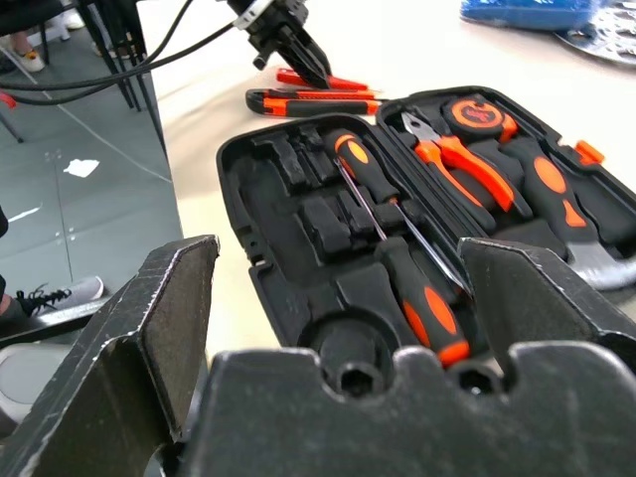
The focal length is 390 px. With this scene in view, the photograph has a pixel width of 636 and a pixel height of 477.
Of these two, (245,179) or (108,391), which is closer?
(108,391)

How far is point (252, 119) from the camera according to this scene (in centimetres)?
40.6

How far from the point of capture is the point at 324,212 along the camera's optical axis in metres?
0.289

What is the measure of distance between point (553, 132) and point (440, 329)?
229mm

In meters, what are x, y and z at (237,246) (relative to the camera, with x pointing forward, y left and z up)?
(0.297, 0.058, -0.008)

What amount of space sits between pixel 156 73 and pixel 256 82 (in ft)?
0.412

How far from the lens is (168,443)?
68 millimetres

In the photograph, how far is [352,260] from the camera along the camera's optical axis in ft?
0.924

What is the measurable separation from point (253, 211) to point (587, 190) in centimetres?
26.0

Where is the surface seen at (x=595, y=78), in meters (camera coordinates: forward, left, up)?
(0.440, -0.315, 0.177)

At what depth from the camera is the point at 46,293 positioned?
3.672 feet

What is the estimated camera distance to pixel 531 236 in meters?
0.275

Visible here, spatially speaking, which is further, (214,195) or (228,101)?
(228,101)

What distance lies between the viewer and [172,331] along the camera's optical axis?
0.068 metres

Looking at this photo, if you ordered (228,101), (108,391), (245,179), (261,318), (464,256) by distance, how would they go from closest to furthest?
1. (108,391)
2. (464,256)
3. (261,318)
4. (245,179)
5. (228,101)

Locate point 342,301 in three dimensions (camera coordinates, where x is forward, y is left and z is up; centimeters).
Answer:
(24.7, -1.7, -4.1)

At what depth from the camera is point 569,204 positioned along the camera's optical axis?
0.945 feet

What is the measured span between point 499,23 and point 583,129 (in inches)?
9.81

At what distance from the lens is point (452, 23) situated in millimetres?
550

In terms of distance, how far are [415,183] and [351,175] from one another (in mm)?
54

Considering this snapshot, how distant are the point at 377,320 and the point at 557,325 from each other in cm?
17.6

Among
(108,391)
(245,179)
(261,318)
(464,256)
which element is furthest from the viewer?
(245,179)

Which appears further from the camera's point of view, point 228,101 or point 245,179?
point 228,101
